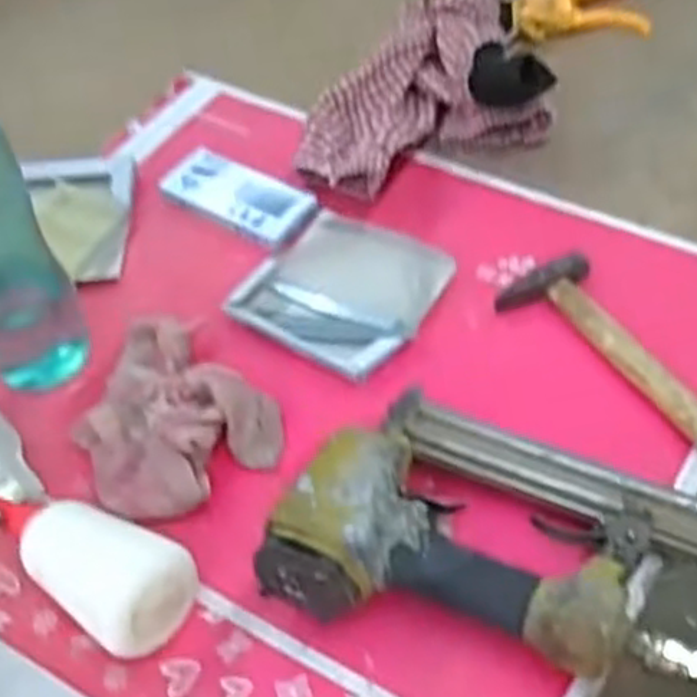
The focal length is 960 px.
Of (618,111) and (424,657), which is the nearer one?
(424,657)

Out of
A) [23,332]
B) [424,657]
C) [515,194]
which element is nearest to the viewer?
[424,657]

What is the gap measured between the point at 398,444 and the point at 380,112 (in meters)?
0.344

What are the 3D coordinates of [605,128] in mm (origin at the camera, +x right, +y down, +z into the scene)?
(211, -180, 795)

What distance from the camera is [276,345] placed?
2.260 ft

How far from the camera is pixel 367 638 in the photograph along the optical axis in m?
0.528

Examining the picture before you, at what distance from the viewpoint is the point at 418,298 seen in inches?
27.11

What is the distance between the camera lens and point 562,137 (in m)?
0.811

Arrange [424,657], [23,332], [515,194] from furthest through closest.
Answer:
1. [515,194]
2. [23,332]
3. [424,657]

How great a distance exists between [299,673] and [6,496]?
0.227 m

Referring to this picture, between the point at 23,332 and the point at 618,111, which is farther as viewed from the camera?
the point at 618,111

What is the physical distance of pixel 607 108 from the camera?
808mm

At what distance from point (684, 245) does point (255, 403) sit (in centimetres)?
34.0

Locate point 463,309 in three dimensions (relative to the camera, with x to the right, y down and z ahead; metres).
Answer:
(0.081, -0.027, 0.678)

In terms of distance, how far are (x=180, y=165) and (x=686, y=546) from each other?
49.9cm

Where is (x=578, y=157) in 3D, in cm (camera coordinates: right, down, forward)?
(18.8, -15.6, 79.5)

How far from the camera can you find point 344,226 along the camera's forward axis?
0.742 metres

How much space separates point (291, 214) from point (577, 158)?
0.241 metres

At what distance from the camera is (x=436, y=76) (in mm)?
828

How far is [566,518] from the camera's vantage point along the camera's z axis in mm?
545

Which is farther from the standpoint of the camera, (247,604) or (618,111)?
(618,111)

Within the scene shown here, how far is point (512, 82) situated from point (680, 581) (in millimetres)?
805

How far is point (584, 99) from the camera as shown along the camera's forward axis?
2.690 ft
